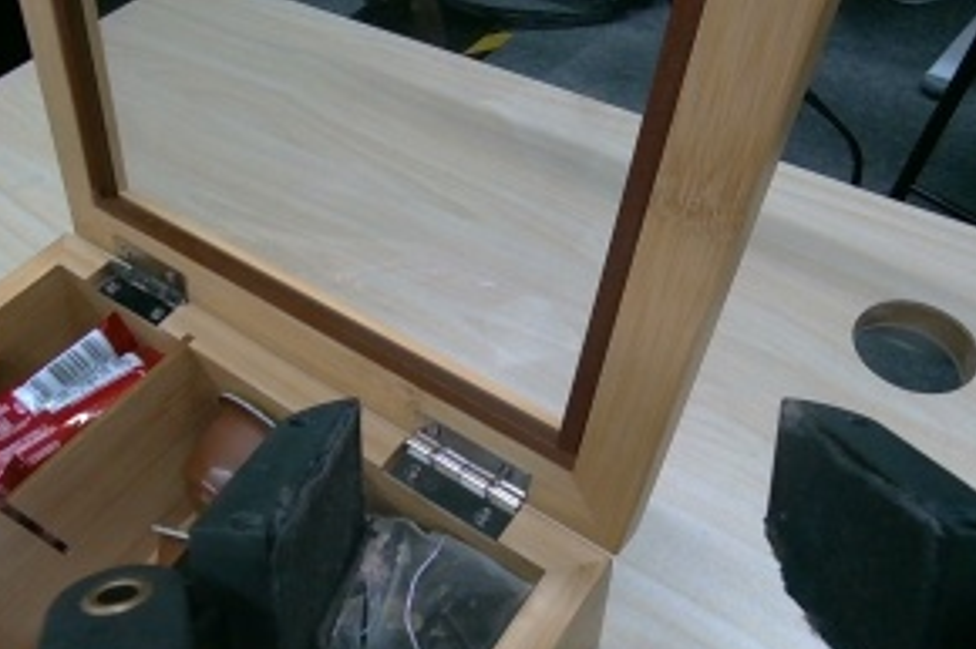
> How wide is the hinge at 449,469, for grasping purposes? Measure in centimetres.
1.8
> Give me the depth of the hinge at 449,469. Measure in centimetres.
20.0
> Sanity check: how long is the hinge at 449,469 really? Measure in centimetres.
3.7
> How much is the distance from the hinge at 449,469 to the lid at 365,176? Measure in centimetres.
8.6
